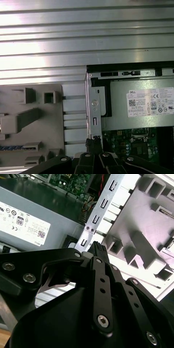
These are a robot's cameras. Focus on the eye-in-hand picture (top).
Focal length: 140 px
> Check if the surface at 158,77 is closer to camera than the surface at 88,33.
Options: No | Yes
Yes
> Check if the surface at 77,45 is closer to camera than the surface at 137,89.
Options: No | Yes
No
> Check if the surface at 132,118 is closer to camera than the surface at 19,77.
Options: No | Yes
Yes
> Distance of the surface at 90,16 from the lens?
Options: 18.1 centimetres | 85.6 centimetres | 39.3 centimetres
39.3 centimetres
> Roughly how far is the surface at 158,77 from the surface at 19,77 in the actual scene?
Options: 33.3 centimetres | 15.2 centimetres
33.3 centimetres
